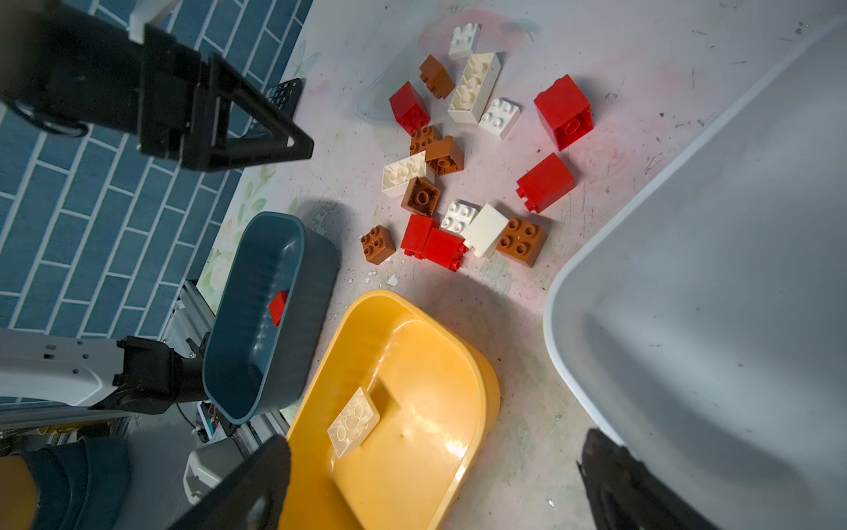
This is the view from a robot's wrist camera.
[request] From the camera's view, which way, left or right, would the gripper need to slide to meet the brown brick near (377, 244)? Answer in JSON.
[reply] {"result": "left"}
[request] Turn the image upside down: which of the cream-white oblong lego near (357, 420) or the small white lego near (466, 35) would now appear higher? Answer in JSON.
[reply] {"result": "the cream-white oblong lego"}
